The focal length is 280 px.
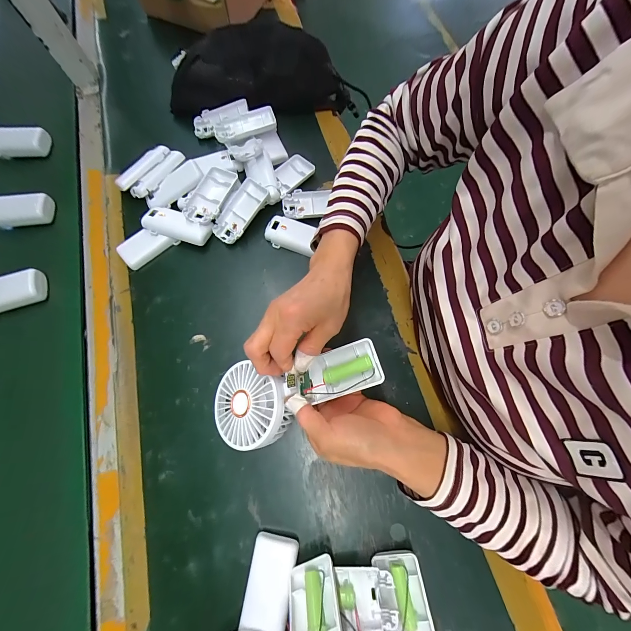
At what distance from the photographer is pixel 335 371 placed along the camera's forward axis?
0.903 ft

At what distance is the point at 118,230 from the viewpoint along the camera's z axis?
0.43m

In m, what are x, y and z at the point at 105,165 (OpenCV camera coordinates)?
(-0.348, -0.249, 0.473)

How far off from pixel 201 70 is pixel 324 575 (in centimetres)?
68.8

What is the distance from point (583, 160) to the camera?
159 mm

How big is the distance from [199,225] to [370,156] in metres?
0.25

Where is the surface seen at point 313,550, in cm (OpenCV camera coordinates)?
(-0.2, 24.5, 29.6)

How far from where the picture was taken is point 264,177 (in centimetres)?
44.8

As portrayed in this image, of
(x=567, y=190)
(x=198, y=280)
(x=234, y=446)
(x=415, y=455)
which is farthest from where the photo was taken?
(x=198, y=280)

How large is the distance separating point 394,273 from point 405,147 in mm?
150

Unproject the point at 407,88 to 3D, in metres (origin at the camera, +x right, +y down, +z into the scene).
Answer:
(0.094, -0.231, 0.290)

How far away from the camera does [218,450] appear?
1.081ft

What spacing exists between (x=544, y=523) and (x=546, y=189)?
263mm

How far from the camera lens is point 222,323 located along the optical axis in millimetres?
374

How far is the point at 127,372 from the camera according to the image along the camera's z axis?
35.4cm

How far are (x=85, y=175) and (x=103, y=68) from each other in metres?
0.27

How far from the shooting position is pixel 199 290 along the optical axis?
15.22 inches

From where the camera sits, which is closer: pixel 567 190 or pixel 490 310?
pixel 567 190

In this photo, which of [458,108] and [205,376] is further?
[205,376]

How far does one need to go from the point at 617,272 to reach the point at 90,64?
0.82 meters

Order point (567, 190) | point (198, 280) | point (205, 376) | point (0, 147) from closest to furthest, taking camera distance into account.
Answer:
point (567, 190) → point (205, 376) → point (198, 280) → point (0, 147)

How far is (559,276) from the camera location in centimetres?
19.5

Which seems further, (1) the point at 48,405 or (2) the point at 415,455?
(1) the point at 48,405
